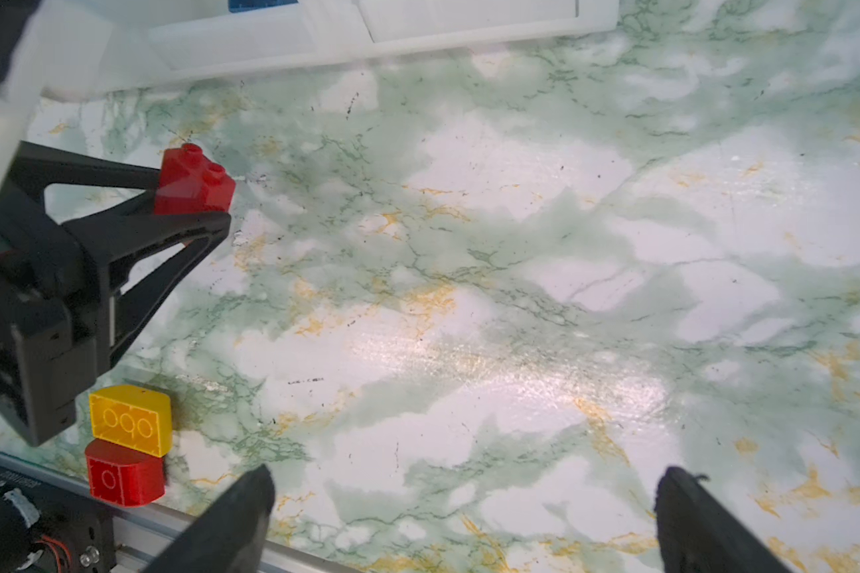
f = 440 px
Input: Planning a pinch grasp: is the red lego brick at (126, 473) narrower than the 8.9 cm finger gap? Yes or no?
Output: yes
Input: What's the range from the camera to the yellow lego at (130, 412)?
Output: 30.8 cm
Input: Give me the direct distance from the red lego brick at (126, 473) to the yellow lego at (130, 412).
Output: 4.6 cm
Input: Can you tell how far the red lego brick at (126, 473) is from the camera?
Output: 31.7 cm
